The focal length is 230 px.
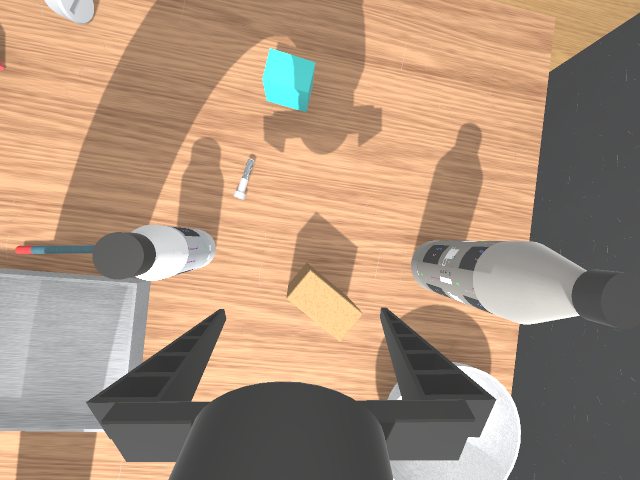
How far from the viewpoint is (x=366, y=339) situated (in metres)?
0.283

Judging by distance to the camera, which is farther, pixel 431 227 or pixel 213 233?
pixel 431 227

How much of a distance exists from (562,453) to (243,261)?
19.83 inches

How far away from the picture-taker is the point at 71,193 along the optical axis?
248 millimetres

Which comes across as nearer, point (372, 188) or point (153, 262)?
point (153, 262)

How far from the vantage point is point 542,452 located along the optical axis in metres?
0.346

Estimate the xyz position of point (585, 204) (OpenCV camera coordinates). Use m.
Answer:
(0.378, -0.051, 0.333)

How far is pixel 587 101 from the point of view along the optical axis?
0.347m

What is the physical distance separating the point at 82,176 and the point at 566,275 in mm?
427

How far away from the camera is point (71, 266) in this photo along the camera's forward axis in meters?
0.248

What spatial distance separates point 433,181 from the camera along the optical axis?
11.49 inches

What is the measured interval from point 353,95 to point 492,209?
226 mm

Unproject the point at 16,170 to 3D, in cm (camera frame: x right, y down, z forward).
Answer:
(-31.5, -7.2, 24.3)

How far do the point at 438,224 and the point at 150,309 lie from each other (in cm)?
35.0

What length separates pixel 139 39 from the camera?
255 mm

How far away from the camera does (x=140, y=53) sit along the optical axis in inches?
10.06
